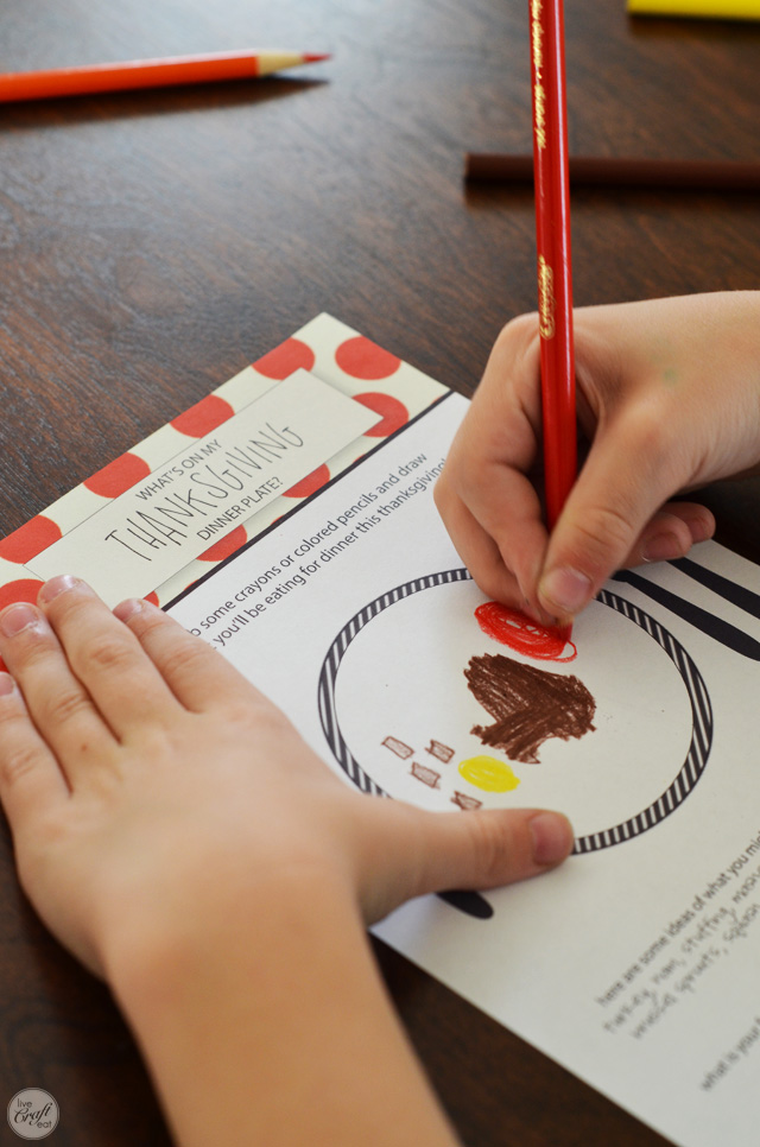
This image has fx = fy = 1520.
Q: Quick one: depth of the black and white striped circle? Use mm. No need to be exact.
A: 379
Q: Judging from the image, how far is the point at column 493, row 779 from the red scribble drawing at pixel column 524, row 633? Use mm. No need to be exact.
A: 43
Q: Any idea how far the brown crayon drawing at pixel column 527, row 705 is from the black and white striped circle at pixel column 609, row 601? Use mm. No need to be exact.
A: 39
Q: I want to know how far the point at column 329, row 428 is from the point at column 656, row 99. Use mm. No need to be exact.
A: 163
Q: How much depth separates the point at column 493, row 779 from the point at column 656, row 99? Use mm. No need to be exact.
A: 130
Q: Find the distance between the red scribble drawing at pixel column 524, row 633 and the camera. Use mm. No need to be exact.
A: 373
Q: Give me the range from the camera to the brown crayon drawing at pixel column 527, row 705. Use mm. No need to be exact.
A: 358
